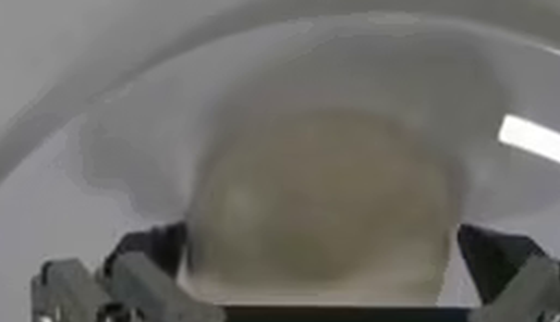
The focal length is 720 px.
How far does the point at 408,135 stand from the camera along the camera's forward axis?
23.3cm

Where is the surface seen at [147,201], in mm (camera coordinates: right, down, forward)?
(-42, 12, 232)

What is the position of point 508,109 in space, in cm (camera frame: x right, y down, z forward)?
(7.3, -1.6, 22.9)

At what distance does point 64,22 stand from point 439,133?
5.24 inches

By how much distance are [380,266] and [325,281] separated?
0.019 meters

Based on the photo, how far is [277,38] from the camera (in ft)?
0.732

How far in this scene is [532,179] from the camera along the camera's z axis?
23.4 centimetres

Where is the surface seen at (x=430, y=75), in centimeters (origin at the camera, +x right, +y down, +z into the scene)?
(4.8, -2.7, 22.7)

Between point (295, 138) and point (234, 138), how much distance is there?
0.019 meters

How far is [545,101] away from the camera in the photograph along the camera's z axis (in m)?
0.227

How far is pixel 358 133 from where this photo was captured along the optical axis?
0.758ft

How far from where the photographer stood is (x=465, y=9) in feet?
0.820

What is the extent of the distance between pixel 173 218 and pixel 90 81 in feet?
0.185

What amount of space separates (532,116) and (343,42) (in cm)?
6.5

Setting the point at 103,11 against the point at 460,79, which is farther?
the point at 103,11

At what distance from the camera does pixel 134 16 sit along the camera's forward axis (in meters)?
0.249

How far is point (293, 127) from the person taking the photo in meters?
0.231

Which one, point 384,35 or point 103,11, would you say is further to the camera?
point 103,11

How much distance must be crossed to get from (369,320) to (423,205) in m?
0.070

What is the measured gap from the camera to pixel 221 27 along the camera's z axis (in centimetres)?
24.9
